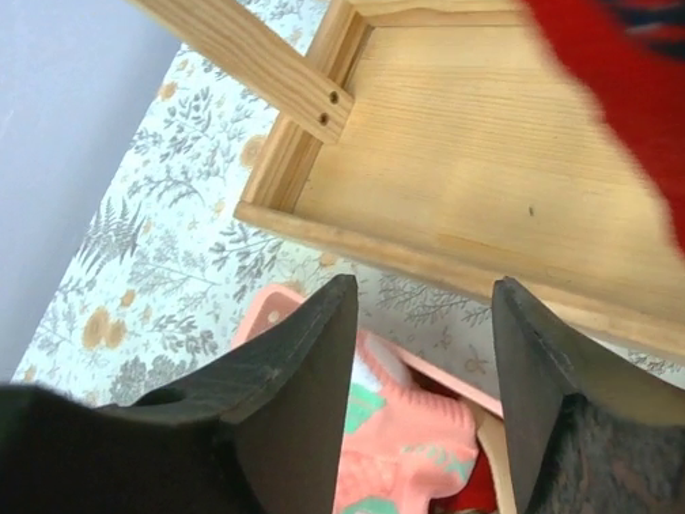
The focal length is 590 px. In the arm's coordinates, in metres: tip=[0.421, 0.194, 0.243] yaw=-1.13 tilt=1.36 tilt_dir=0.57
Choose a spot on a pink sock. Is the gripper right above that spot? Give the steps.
Pink sock: pixel (407, 442)
Going straight down, the gripper lands at: (637, 405)
Error right in the picture ≈ -0.124 m
Error up in the picture ≈ -0.017 m
Picture right, in the arm's axes = (cos(yaw), sin(yaw)) = (cos(-1.13), sin(-1.13)) = (0.427, -0.904)
Picture up, in the arm's axes = (-sin(yaw), cos(yaw)) = (0.904, 0.427)
Move = error right × picture right + error up × picture up = -0.124 × (0.427, -0.904) + (-0.017) × (0.904, 0.427) = (-0.068, 0.105) m
Goal = tip + move = (0.421, 0.194) + (-0.068, 0.105) = (0.353, 0.299) m
Length of the move = √((-0.068)² + 0.105²) = 0.125 m
Lined up (within 0.02 m)? 0.125 ≥ 0.02, so no
